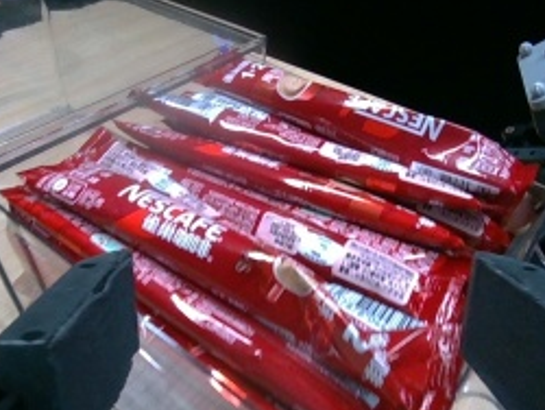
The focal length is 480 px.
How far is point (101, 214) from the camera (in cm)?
14.6
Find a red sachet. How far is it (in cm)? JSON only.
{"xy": [443, 149], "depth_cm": 17.4}
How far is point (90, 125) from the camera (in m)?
0.18
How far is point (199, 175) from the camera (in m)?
0.18
